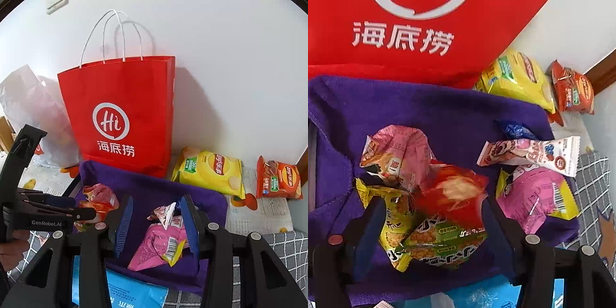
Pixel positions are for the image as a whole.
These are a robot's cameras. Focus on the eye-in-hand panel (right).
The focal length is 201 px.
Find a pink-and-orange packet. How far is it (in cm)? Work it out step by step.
Pixel: (398, 157)
Edge pixels: (363, 151), (430, 164)
Size in pixels = sqrt((430 - 363)^2 + (164 - 151)^2) = 68 px
True size: about 5.4 cm
Distance from the camera = focal length * true size / size in pixels = 201 * 5.4 / 68 = 16.0 cm
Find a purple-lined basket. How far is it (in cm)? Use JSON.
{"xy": [404, 105], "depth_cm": 22.6}
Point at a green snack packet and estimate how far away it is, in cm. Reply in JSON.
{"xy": [447, 242], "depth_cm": 13.3}
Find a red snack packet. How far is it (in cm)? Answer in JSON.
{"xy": [453, 193], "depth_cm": 13.1}
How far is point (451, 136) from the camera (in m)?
0.241
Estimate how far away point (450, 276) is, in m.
0.155
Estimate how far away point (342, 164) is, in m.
0.179
